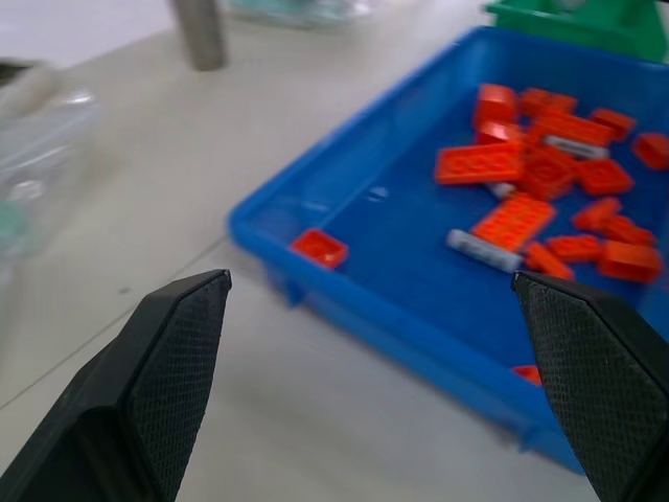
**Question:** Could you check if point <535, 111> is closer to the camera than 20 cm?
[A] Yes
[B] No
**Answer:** B

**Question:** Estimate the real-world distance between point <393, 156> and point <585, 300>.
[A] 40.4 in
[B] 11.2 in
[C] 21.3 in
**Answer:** B

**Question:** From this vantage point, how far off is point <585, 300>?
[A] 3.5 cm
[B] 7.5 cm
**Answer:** B

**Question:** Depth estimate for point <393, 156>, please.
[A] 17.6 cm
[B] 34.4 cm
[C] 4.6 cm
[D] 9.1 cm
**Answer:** B

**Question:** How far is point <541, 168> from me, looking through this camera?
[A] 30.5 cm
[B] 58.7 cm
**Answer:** A

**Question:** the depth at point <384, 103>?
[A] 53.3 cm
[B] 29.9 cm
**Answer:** B

